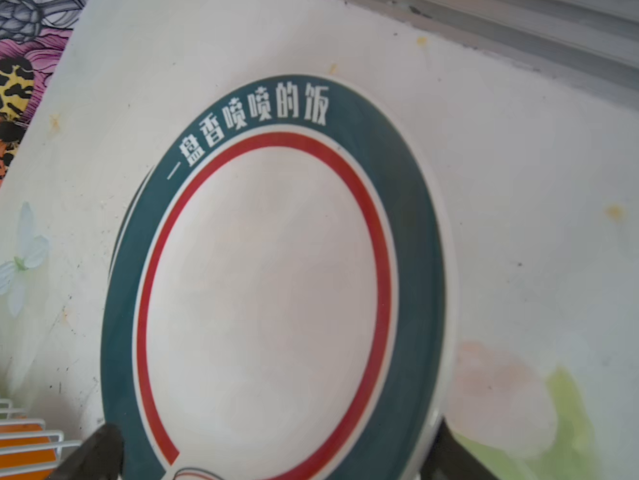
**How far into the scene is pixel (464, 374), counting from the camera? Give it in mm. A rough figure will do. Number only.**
154

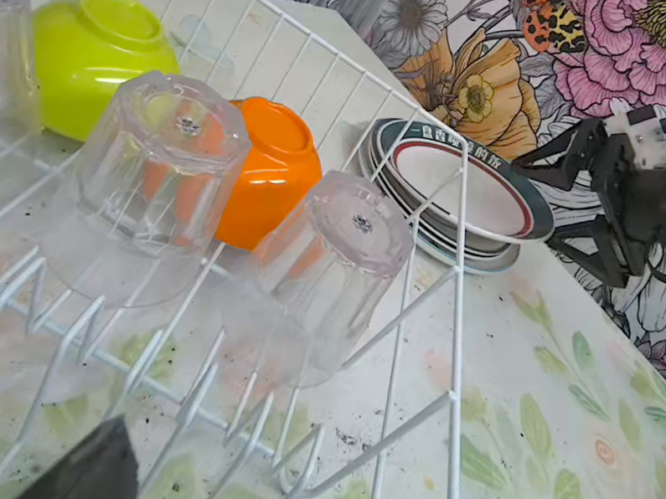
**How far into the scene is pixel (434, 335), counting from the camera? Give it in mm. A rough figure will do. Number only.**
472

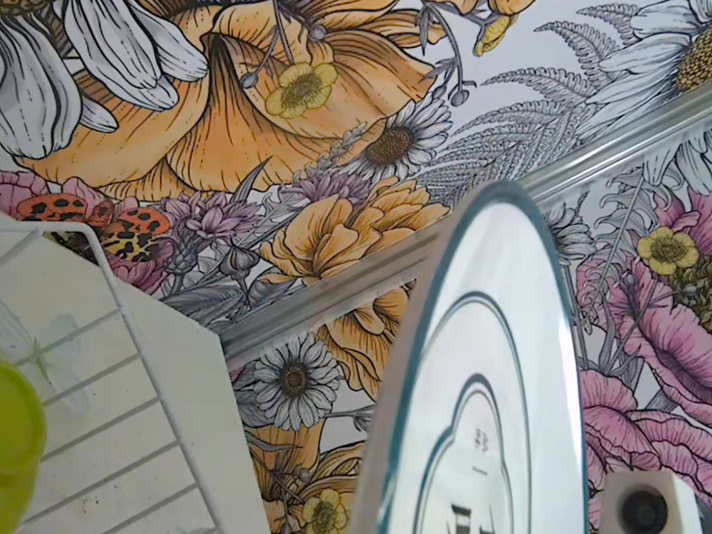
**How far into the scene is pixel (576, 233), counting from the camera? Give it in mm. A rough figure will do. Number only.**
787

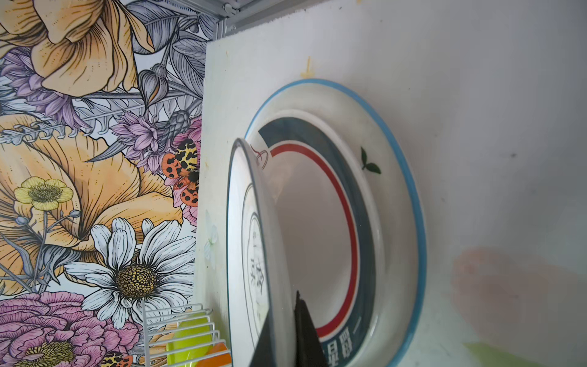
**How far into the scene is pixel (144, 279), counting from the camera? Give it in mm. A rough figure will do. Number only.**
510

